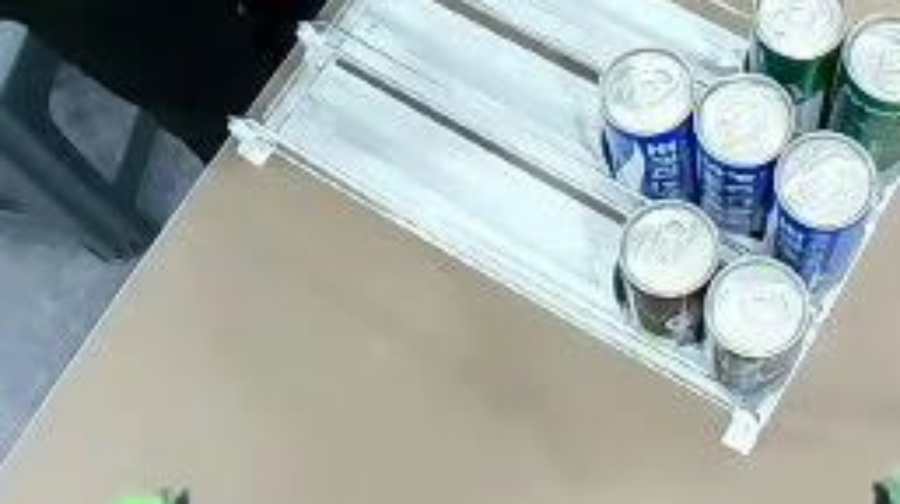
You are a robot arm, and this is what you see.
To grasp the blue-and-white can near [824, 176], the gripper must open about 5 centimeters.
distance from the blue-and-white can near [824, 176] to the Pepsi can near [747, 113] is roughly 5 centimeters
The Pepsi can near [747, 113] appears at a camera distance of 63 centimeters.
